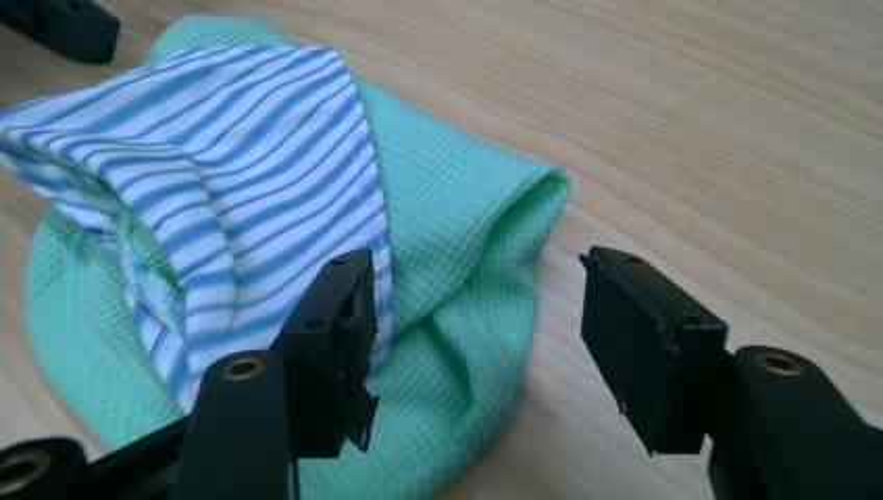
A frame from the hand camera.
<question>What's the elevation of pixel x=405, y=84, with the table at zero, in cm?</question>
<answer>0.0 centimetres.</answer>
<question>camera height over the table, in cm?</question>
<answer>13.0 centimetres.</answer>
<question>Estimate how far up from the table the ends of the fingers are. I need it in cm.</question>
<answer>2.8 centimetres.</answer>
